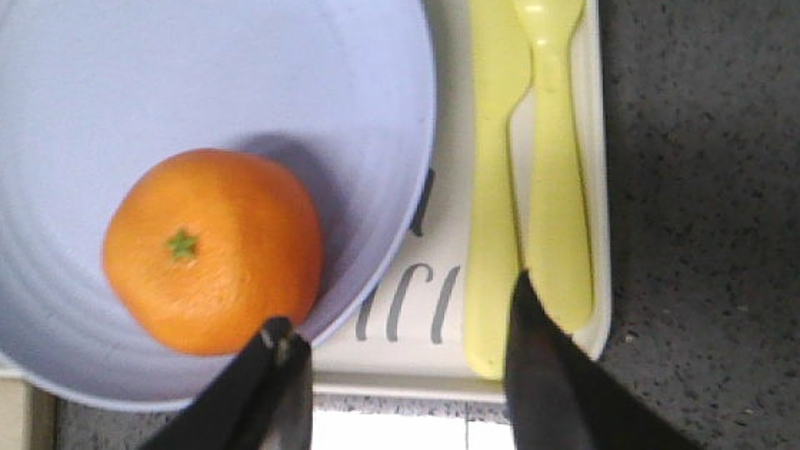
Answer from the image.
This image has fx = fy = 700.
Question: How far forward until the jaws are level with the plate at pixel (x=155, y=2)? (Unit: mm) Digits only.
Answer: 210

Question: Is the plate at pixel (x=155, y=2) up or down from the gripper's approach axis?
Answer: up

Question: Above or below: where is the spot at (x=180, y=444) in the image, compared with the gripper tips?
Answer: below

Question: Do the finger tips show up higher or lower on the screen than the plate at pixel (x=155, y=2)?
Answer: lower

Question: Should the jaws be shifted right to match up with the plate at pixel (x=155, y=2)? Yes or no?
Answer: no

